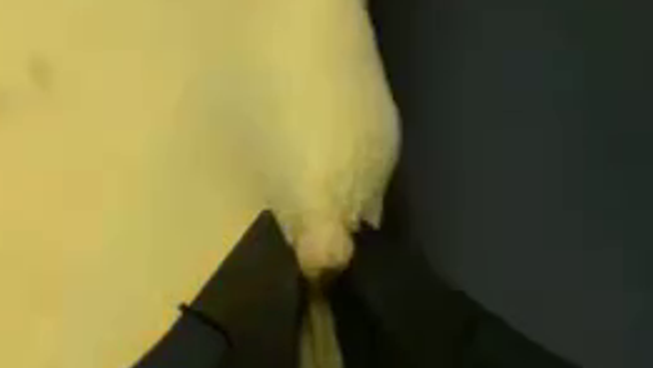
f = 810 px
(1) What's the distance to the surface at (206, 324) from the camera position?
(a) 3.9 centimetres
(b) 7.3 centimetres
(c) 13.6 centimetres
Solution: (b) 7.3 centimetres
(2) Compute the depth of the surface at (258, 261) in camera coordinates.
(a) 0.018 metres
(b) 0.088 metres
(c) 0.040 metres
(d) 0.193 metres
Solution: (b) 0.088 metres
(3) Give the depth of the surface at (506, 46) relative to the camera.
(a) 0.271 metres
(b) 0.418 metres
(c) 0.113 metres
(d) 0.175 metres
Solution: (d) 0.175 metres
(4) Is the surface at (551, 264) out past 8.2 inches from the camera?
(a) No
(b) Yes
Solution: (a) No
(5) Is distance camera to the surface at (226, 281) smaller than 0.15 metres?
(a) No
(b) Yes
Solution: (b) Yes
